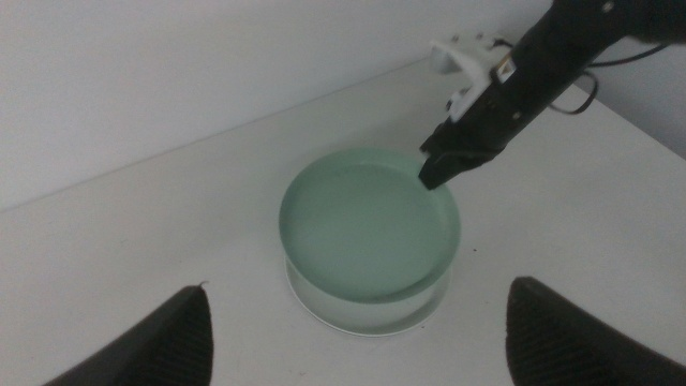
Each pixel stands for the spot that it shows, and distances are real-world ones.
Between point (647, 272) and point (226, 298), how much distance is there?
477 mm

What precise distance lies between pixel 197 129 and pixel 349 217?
282 millimetres

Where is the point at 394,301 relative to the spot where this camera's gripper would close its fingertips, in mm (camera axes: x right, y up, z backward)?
(42, -75, -352)

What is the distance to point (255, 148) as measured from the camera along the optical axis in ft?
2.220

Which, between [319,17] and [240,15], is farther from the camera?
[319,17]

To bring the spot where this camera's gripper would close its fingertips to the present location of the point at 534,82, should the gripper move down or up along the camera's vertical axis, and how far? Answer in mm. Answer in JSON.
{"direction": "up", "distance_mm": 117}

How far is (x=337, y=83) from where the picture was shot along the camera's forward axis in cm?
76.0

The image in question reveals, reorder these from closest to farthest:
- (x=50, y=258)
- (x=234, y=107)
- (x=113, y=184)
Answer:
(x=50, y=258) → (x=113, y=184) → (x=234, y=107)

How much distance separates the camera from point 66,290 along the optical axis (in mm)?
530

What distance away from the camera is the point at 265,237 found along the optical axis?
58.0 centimetres

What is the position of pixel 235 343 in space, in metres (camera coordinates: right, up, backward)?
(-0.115, -0.150, -0.494)

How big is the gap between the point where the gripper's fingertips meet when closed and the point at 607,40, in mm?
305

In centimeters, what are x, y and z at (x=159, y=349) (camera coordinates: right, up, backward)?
(-3.5, -2.8, -8.9)

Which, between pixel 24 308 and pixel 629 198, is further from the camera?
pixel 629 198

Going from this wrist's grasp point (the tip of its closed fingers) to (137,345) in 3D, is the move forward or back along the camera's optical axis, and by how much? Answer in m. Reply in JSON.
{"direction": "back", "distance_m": 0.032}

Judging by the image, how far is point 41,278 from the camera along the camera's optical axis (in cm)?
53.8

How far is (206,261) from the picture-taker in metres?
0.558

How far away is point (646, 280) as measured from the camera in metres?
0.552

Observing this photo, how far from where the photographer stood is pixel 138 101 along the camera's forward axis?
0.594 metres

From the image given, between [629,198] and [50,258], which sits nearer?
[50,258]

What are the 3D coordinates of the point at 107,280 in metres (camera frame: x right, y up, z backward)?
(-0.266, -0.094, -0.538)

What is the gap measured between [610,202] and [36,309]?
68.5 cm

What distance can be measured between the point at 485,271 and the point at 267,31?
404 mm

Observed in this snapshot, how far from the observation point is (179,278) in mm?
542

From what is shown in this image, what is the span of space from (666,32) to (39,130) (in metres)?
0.602

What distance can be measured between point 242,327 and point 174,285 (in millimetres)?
96

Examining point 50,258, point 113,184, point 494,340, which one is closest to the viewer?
point 494,340
